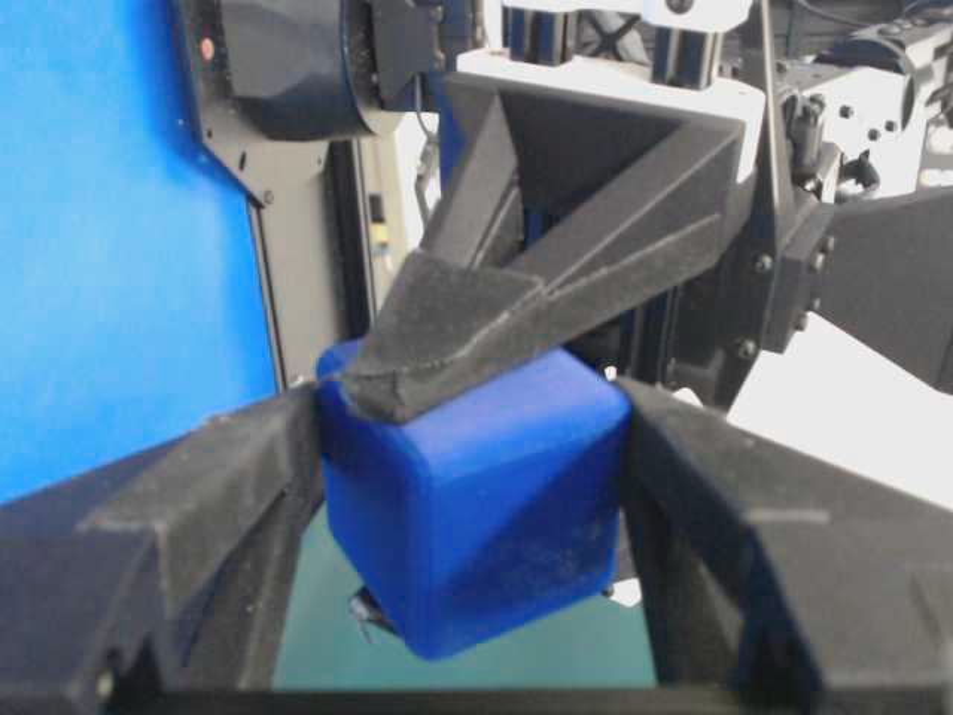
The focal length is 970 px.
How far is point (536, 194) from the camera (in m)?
0.200
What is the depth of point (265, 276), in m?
0.633
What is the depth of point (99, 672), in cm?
8.0
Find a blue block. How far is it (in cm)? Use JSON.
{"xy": [474, 513], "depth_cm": 13.9}
